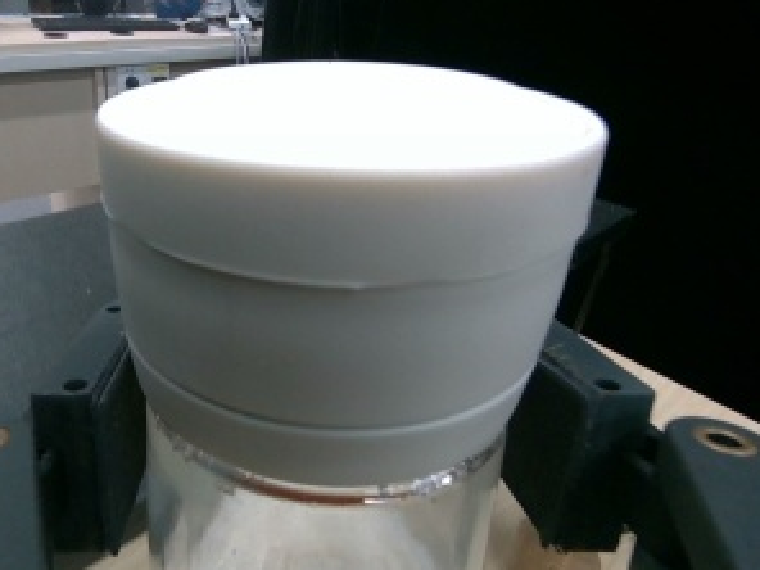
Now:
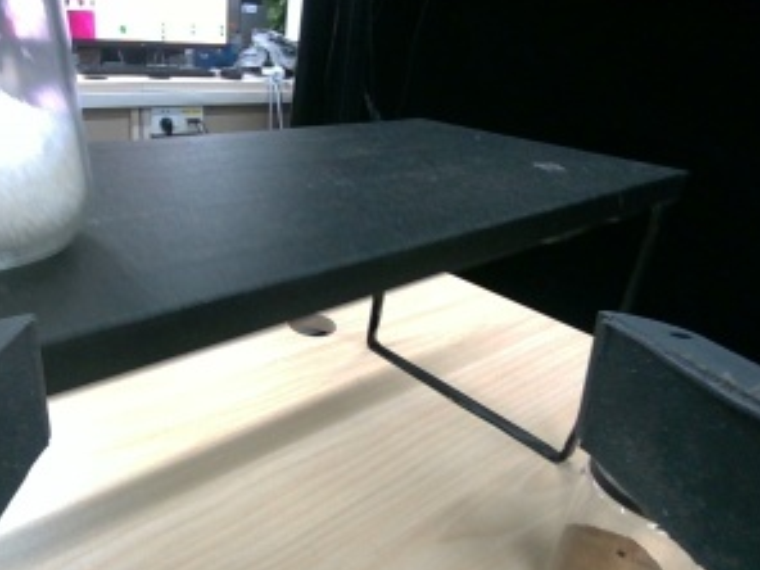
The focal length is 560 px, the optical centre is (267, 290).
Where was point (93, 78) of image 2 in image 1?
[53, 35]
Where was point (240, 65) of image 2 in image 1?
[204, 15]
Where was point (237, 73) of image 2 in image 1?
[202, 25]
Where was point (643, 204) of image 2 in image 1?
[597, 248]
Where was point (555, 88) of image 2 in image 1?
[523, 55]
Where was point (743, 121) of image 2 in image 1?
[695, 98]
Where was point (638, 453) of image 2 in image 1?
on the gripper
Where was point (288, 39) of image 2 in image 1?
out of view
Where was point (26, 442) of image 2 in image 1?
on the gripper
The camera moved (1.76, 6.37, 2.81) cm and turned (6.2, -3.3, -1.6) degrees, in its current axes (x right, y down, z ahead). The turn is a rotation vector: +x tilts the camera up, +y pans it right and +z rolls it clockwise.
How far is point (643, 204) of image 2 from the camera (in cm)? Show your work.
In image 1: (597, 248)
Lens distortion: small
Without the rotation = (597, 248) rotated by (-6.2, 3.3, 1.6) degrees = (642, 318)
Disparity in y = 318 − 204 = 114 px
Pixels from centre = 318 − 290 = 28 px
Depth = (focal length × move down − pixels from centre × move ahead) ÷ disparity = (560 × 6.37 − 28 × 2.81) ÷ 114 = (3567.2 − 78.68) ÷ 114 = 3488.52 ÷ 114 = 30.6 cm
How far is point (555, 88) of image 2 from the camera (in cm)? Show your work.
In image 1: (523, 55)
Lens distortion: small
Without the rotation = (523, 55) rotated by (-6.2, 3.3, 1.6) degrees = (558, 125)
Disparity in y = 125 − 88 = 37 px
Pixels from centre = 125 − 290 = -165 px
Depth = (focal length × move down − pixels from centre × move ahead) ÷ disparity = (560 × 6.37 − (-165) × 2.81) ÷ 37 = (3567.2 − (-463.65)) ÷ 37 = 4030.85 ÷ 37 = 108.9 cm
